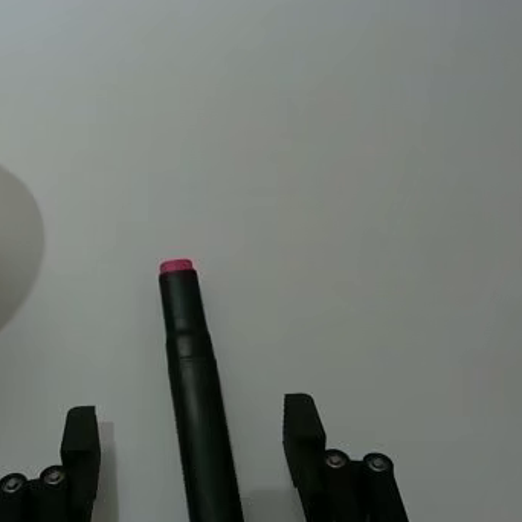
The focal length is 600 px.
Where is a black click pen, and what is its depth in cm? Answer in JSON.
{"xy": [212, 496], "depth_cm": 18.0}
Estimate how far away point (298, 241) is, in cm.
24.6
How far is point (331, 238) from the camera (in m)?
0.247
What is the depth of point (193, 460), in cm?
18.6
